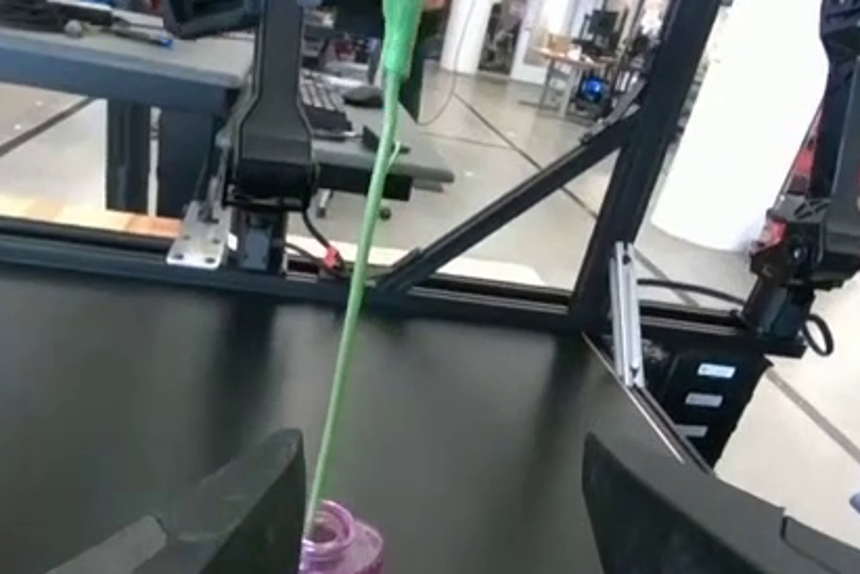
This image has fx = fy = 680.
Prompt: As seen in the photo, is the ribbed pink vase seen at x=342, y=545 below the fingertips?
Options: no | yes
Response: yes

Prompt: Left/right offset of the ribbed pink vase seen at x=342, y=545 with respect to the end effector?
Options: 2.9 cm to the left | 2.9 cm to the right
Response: 2.9 cm to the left

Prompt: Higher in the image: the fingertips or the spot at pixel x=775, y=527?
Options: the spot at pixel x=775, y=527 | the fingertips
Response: the fingertips

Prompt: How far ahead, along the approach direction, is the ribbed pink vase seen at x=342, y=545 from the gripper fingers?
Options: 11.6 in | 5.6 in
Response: 5.6 in

